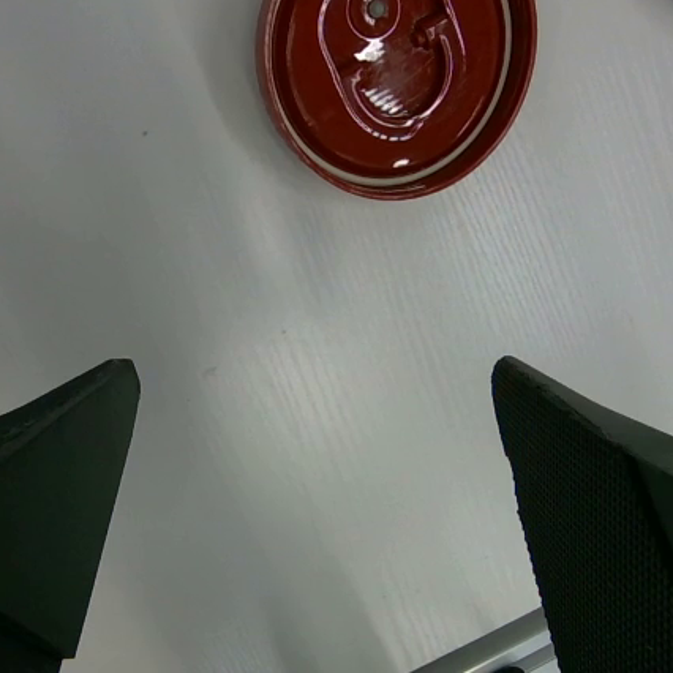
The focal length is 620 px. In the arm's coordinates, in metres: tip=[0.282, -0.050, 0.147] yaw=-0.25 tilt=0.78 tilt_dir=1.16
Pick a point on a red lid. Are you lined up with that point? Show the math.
Red lid: at (397, 26)
Spot straight below the gripper: (267, 307)
Gap right in the picture ≈ 0.053 m
Gap up in the picture ≈ 0.116 m
Picture right, in the arm's axes = (cos(yaw), sin(yaw)) = (cos(-0.25), sin(-0.25)) = (0.969, -0.247)
Picture up, in the arm's axes = (-sin(yaw), cos(yaw)) = (0.247, 0.969)
Move = gap right × picture right + gap up × picture up = 0.053 × (0.969, -0.247) + 0.116 × (0.247, 0.969) = (0.080, 0.099) m
Target = tip + move = (0.282, -0.050) + (0.080, 0.099) = (0.362, 0.049) m
Distance to move = √(0.080² + 0.099²) = 0.127 m
Lined up (within 0.02 m)? 0.127 ≥ 0.02, so no
